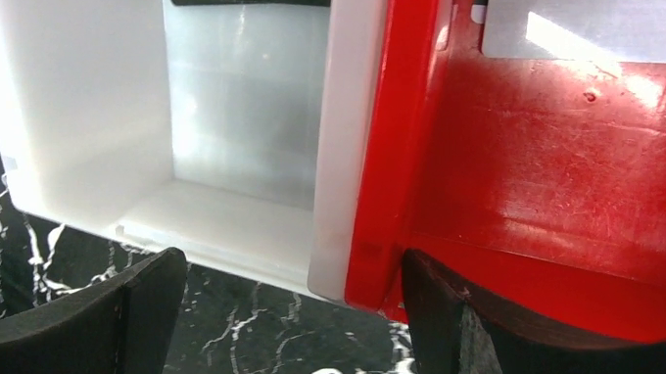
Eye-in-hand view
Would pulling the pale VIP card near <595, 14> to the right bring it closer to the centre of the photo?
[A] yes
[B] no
[B] no
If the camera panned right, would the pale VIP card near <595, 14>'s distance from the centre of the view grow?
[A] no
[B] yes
[A] no
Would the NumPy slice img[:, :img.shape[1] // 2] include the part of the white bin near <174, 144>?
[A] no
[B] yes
[B] yes
